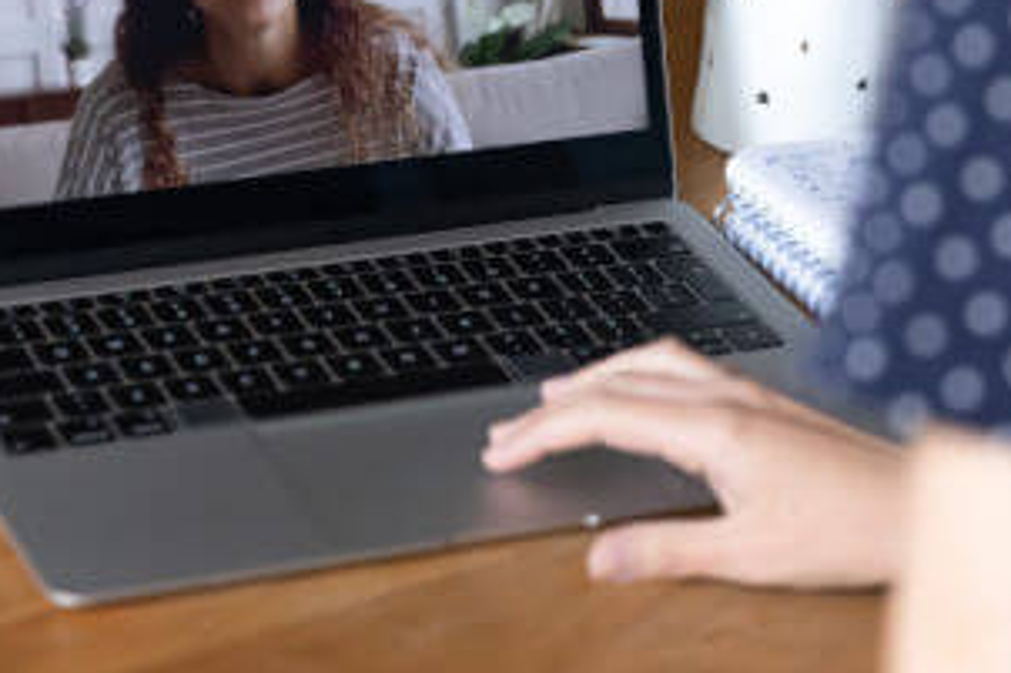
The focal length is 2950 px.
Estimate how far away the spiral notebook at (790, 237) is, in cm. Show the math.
Opposite edges: (816, 141), (816, 314)
Physical size ≈ 6.8 cm
Size in pixels = 314 - 141 = 173 px
Distance from the camera = focal length * physical size / size in pixels = 2950 * 6.8 / 173 = 116.0 cm
